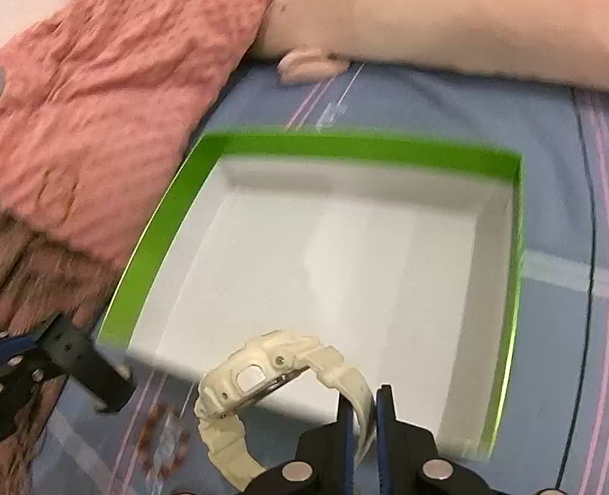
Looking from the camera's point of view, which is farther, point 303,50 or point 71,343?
point 303,50

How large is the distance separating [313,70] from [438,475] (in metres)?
0.48

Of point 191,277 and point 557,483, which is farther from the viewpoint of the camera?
point 191,277

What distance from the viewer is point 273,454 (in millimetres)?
240

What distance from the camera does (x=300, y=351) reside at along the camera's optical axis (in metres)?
0.12

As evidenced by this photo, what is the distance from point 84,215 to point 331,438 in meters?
0.34

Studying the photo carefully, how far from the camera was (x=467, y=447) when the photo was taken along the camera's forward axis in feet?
0.49

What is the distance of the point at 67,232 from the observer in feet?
1.06

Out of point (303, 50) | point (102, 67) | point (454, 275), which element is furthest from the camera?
point (303, 50)

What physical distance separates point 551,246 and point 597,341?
89 millimetres

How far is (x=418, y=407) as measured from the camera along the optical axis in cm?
22.8

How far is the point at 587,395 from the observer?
19.3 centimetres

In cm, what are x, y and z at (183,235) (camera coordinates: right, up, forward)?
(-11.2, 1.3, 33.5)

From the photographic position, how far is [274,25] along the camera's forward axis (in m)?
0.46

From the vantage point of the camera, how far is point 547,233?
0.880 ft

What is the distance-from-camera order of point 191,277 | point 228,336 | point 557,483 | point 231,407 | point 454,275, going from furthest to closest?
point 191,277
point 228,336
point 454,275
point 557,483
point 231,407

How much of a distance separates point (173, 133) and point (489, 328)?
39.2cm

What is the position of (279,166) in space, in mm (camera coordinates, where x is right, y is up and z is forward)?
(-24, 75, 345)

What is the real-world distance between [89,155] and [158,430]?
0.28m

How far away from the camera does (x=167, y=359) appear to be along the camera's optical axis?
12.01 inches

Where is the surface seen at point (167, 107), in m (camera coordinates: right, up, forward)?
(-0.173, 0.177, 0.423)

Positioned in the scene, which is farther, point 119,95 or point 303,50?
point 303,50

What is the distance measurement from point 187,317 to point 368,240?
0.17 meters
